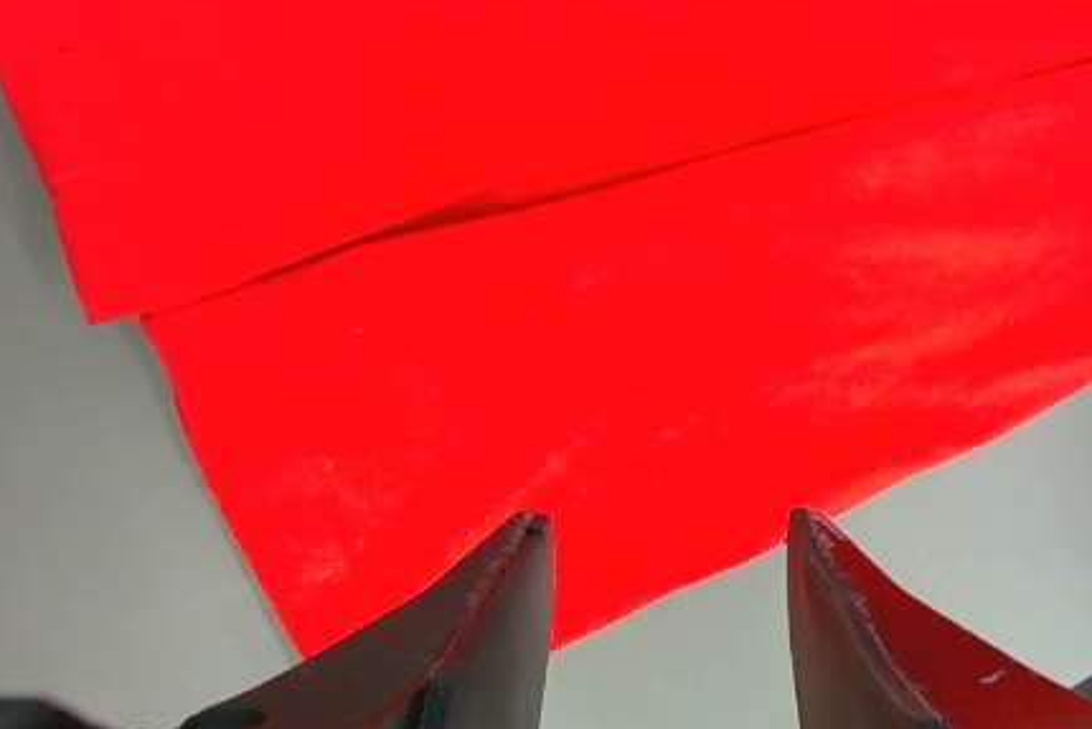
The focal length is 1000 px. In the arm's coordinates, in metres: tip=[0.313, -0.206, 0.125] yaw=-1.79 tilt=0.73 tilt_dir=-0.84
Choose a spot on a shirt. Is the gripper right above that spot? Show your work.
Shirt: at (725, 179)
Going straight down, the gripper lands at: (470, 377)
Offset right in the picture ≈ 0.070 m
Offset up in the picture ≈ 0.043 m
Picture right, in the arm's axes = (cos(yaw), sin(yaw)) = (cos(-1.79), sin(-1.79)) = (-0.217, -0.976)
Picture up, in the arm's axes = (-sin(yaw), cos(yaw)) = (0.976, -0.217)
Move = offset right * picture right + offset up * picture up = 0.070 * (-0.217, -0.976) + 0.043 * (0.976, -0.217) = (0.027, -0.078) m
Goal = tip + move = (0.313, -0.206) + (0.027, -0.078) = (0.340, -0.284) m
Distance to move = sqrt(0.027^2 + (-0.078)^2) = 0.083 m
Lined up (within 0.02 m)? 0.083 >= 0.02, so no
